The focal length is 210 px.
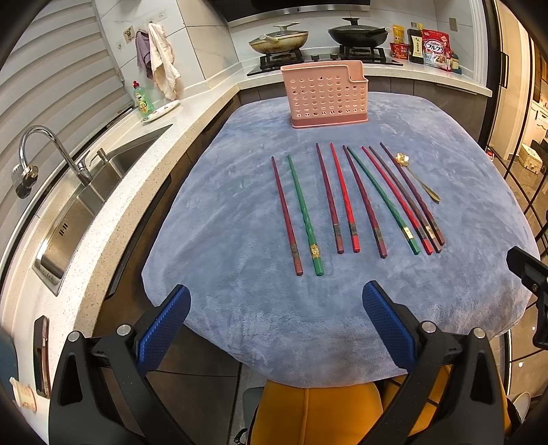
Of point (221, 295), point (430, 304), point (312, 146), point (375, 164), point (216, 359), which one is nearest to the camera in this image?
point (430, 304)

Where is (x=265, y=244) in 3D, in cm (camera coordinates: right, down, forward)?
(-1.2, 2.9, 26.7)

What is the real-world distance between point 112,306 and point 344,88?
1.982ft

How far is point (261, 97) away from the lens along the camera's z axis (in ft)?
2.71

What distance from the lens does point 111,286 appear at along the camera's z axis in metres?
0.26

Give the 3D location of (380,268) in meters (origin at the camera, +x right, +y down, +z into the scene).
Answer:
(0.120, 0.053, 0.214)

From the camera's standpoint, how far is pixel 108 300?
24.4 cm

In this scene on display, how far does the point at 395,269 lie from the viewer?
0.682ft

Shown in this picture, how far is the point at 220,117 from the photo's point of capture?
0.64m

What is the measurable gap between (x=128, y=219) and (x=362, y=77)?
57.0 centimetres

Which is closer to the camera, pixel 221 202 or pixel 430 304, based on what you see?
pixel 430 304

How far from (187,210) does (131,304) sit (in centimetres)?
20.2

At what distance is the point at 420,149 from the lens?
0.33m

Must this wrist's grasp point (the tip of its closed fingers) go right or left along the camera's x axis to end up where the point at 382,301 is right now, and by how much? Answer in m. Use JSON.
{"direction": "right", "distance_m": 0.052}

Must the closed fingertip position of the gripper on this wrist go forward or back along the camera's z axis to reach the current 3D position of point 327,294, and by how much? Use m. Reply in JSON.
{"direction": "forward", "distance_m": 0.080}

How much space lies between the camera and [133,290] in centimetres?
30.1

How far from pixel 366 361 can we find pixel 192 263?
0.25 meters

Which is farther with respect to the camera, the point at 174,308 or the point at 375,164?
the point at 375,164

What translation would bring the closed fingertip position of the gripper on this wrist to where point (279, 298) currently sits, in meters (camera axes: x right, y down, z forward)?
(0.006, 0.048, 0.089)

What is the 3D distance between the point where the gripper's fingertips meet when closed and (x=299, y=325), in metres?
0.10

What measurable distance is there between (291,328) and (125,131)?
1.13m

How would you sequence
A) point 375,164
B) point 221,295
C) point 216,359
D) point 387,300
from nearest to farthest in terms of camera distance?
1. point 387,300
2. point 221,295
3. point 375,164
4. point 216,359

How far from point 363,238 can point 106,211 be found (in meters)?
0.45

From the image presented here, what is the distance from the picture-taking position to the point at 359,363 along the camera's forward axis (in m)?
0.17

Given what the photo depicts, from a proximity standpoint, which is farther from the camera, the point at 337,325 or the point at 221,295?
the point at 221,295

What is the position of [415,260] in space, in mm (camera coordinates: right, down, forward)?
(168, 46, 207)

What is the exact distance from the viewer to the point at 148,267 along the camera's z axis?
0.28m
